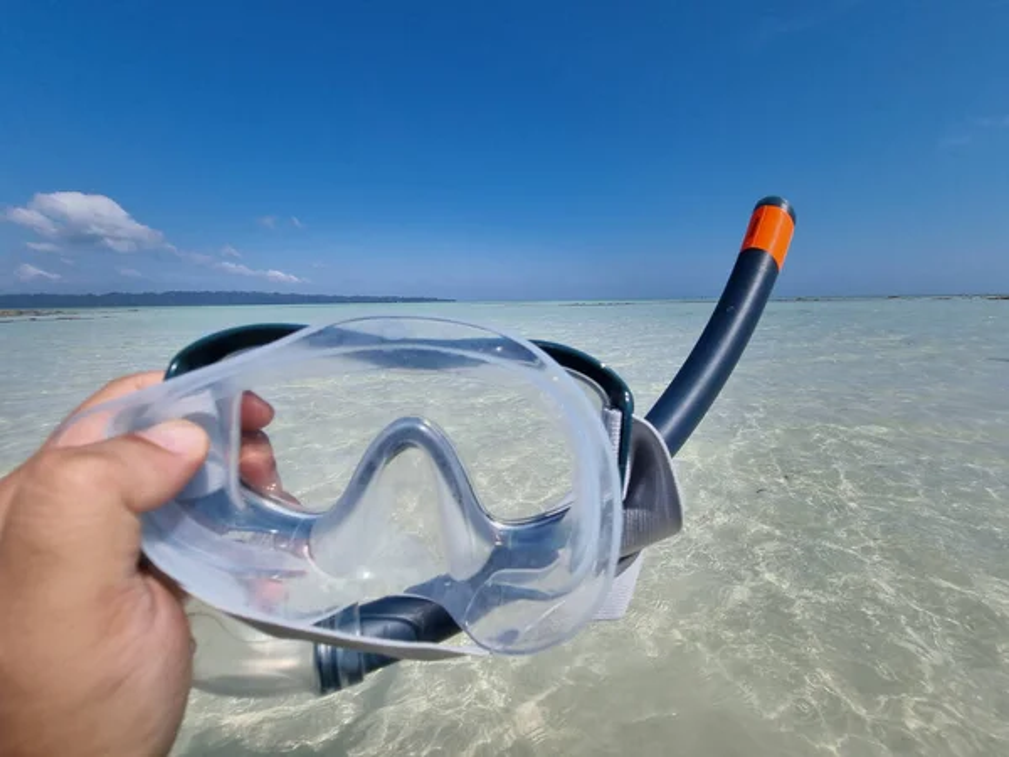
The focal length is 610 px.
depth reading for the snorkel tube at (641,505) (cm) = 24
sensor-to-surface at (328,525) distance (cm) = 28
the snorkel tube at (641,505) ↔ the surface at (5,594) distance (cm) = 20
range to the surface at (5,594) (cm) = 16
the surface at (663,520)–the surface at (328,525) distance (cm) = 15
